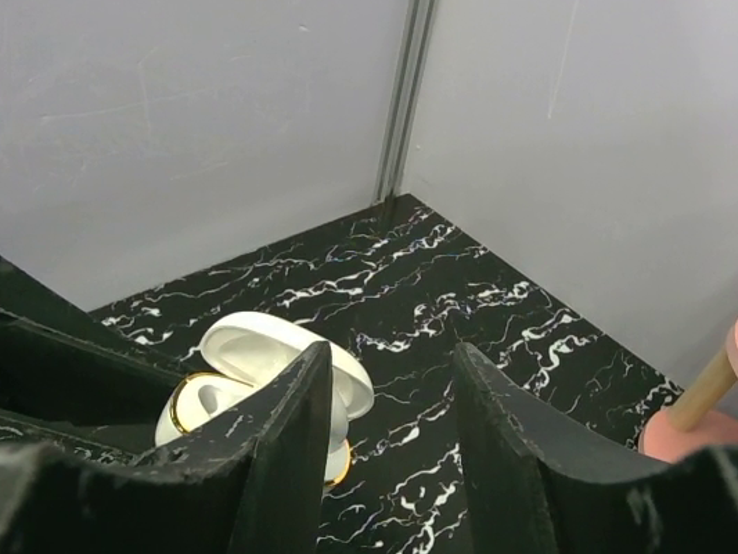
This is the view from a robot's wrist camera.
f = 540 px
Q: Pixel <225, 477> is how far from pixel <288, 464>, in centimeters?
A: 3.0cm or so.
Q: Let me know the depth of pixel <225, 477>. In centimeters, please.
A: Approximately 6.4cm.
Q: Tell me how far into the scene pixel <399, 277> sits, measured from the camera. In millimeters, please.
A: Somewhere near 765mm.
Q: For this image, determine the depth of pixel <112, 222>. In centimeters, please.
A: Pixel <112, 222> sits about 64.3cm away.
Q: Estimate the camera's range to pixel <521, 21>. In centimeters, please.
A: About 66.5cm from the camera.
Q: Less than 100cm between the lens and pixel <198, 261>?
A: yes
